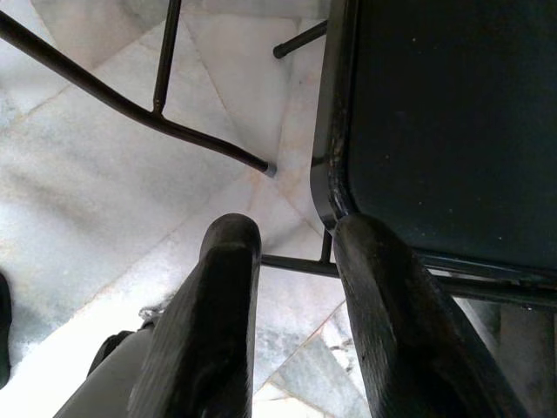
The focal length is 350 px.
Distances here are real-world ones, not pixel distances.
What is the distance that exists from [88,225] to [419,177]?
0.539 m

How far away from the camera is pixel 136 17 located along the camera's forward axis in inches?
25.06

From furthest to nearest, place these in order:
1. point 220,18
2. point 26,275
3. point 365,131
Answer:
point 220,18
point 26,275
point 365,131

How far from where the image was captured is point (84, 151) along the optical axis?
613mm

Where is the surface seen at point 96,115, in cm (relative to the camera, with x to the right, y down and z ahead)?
(-31.9, -15.8, 62.2)

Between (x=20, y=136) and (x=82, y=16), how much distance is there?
0.783ft

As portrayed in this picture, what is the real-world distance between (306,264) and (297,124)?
0.922ft

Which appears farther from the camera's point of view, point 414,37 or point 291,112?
point 291,112

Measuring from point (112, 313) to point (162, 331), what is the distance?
0.596 metres

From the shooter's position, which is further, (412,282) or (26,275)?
(26,275)

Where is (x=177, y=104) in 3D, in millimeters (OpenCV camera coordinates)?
(-181, -183, 638)

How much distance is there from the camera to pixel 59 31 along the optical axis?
62.6 cm

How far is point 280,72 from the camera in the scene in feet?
2.189

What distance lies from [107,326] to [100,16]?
54.1cm

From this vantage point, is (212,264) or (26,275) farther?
(26,275)

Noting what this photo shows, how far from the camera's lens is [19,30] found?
30.8cm

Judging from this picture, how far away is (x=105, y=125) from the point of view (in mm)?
621

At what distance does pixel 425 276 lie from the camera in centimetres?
6.8

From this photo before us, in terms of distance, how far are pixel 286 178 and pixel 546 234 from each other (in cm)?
41.8

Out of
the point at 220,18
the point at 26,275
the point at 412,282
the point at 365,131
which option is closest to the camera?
the point at 412,282

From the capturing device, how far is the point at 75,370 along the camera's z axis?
0.566 m

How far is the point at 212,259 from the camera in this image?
2.89 inches

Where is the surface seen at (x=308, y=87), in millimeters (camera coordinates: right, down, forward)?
(60, -223, 670)
